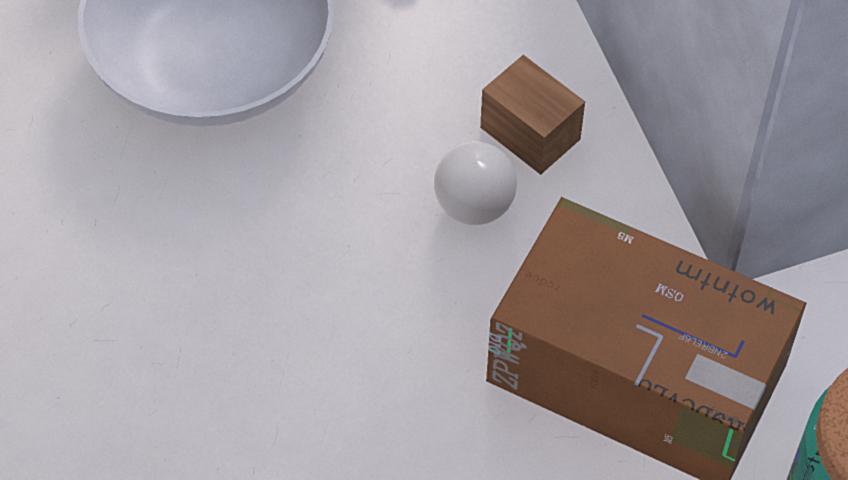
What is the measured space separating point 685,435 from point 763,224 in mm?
116

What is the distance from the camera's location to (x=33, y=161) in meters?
1.083

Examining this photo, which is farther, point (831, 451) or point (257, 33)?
point (257, 33)

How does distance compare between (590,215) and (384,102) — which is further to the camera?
(384,102)

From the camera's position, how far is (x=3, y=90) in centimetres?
110.7

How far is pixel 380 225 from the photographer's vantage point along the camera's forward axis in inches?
41.86

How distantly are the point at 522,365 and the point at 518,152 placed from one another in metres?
0.146

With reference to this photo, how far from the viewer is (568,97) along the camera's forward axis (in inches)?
41.90

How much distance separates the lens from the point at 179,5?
1.132m

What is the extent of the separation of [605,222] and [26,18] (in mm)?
358

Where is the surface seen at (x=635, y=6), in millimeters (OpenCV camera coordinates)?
(108, -119, 1046)

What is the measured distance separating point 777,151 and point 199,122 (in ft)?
0.984

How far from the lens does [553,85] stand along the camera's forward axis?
1.068m

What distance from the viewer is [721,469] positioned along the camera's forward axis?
0.968 m

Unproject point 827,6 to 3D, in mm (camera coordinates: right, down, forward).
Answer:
(169, -98, 858)

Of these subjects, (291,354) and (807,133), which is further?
(291,354)

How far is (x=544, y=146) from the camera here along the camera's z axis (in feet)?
3.473
